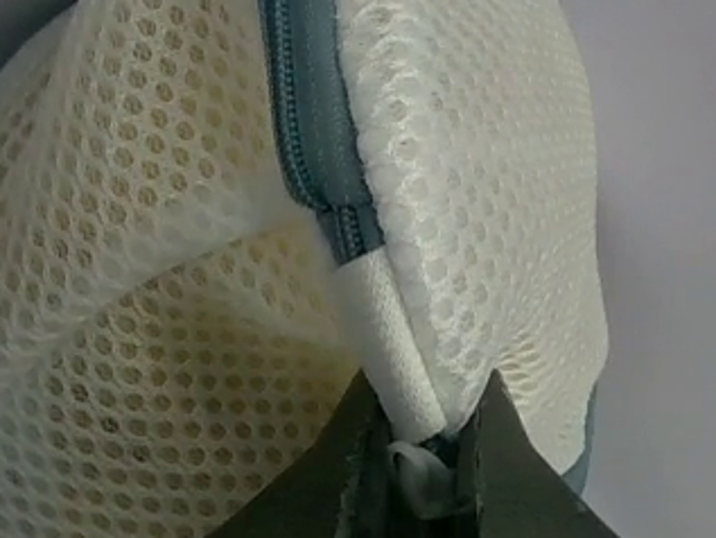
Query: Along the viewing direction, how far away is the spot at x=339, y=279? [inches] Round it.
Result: 4 inches.
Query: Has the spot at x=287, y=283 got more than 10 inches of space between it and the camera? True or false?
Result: False.
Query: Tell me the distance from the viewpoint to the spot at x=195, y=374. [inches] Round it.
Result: 6 inches.
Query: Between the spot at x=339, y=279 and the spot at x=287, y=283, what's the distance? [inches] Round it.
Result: 1 inch.
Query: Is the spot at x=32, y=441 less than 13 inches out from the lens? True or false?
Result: True.
